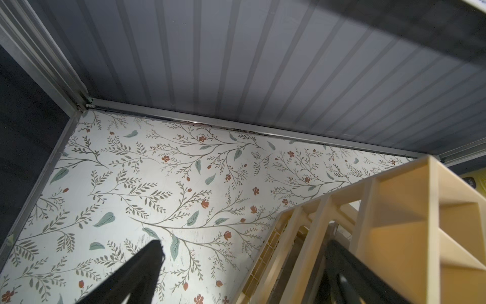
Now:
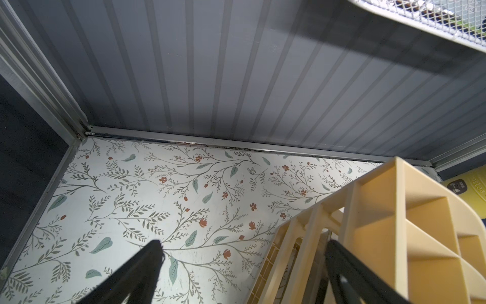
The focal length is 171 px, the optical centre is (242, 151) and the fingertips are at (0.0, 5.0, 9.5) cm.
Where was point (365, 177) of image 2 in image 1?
[386, 174]
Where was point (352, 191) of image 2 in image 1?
[370, 188]
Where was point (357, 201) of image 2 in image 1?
[375, 199]
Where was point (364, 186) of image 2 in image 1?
[384, 183]
